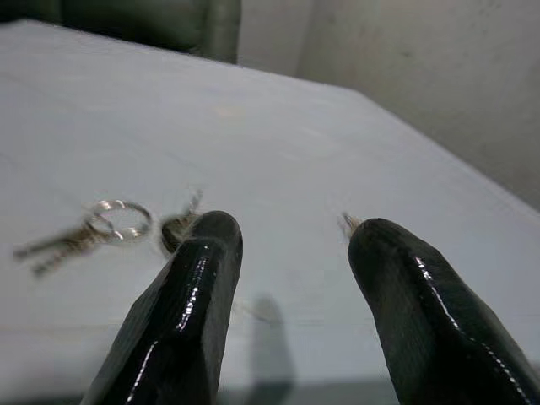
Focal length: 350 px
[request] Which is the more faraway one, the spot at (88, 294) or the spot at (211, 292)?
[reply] the spot at (88, 294)
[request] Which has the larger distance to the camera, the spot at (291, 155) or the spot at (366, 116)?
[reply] the spot at (366, 116)
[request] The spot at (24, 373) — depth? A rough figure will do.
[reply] about 14 cm
